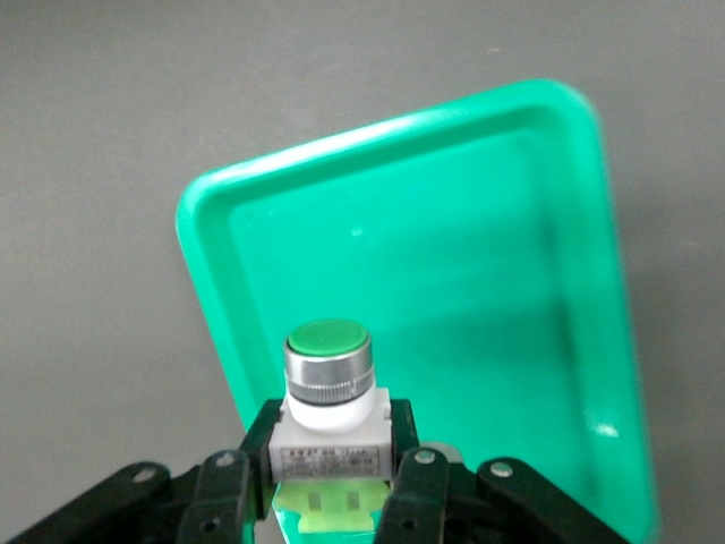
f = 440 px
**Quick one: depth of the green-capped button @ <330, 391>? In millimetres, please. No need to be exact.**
125 mm

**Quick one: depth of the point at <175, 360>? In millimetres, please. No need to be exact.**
336 mm

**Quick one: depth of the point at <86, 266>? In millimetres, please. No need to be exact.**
326 mm

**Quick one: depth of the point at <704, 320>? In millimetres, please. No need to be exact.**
286 mm

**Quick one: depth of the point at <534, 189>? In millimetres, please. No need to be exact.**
279 mm

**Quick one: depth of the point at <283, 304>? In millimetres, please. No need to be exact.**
315 mm

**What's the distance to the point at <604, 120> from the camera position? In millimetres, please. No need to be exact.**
266 mm

